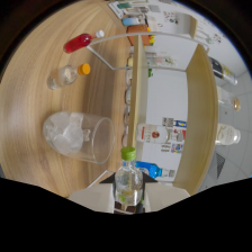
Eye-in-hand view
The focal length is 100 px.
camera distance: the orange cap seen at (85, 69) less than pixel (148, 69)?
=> Yes
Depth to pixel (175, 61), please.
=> From the viewpoint of this photo, pixel (175, 61) is 104.2cm away.
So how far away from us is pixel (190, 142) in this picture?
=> Seen from the camera, pixel (190, 142) lies at a depth of 25.4cm.
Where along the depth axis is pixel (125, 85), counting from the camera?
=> Relative to the camera, pixel (125, 85) sits at a depth of 57.2cm.
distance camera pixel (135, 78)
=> The depth of pixel (135, 78) is 16.5cm.
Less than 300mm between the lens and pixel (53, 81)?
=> Yes
